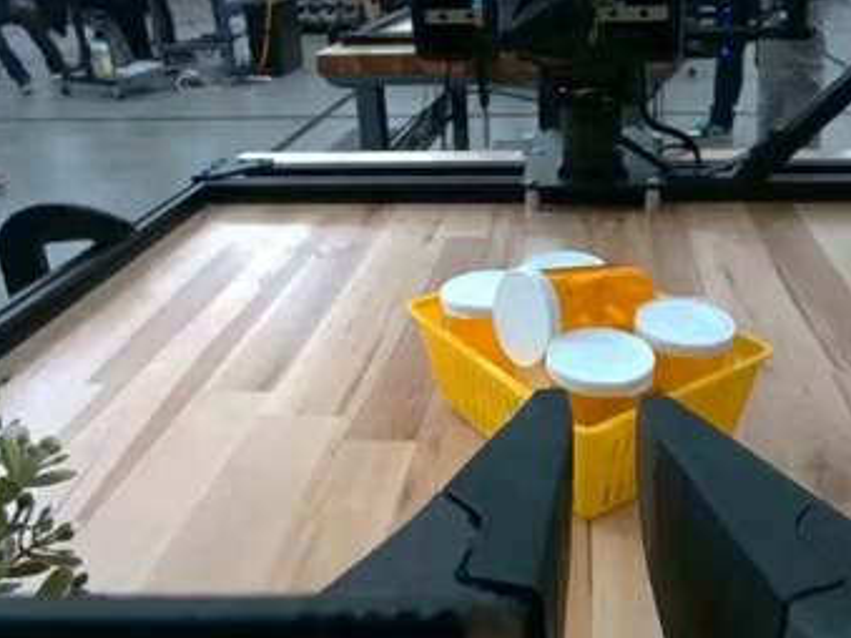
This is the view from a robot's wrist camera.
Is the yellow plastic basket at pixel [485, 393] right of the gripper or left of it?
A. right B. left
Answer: B
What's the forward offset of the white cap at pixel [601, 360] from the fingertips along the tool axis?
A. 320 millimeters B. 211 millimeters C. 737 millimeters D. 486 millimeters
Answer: B
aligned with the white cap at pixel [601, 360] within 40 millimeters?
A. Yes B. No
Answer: B
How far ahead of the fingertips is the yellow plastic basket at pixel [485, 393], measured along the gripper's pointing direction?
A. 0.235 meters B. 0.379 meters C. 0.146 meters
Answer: A
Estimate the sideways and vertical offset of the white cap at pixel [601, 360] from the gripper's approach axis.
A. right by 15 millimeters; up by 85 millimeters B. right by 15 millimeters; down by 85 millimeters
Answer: B
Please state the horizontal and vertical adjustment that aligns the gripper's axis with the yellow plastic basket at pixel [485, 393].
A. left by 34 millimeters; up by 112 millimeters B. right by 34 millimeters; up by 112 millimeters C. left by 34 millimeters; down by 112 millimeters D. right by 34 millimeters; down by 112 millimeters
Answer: C
